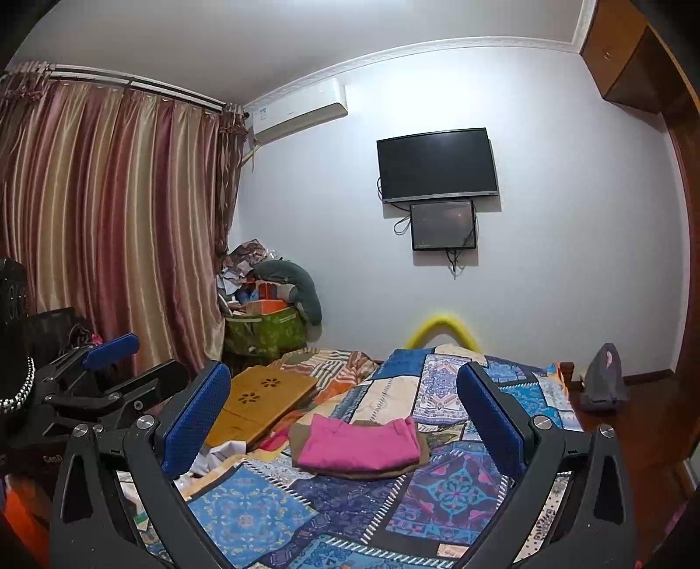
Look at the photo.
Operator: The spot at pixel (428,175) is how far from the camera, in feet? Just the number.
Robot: 4.9
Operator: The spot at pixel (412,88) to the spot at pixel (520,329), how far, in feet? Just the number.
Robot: 5.9
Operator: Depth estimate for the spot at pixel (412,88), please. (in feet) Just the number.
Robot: 4.8
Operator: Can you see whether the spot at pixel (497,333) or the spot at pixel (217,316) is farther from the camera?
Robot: spot at pixel (217,316)
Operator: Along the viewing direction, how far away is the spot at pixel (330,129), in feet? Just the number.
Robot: 5.9
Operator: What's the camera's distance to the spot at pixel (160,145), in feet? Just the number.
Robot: 4.8
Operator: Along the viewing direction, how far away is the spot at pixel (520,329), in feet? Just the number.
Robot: 4.7
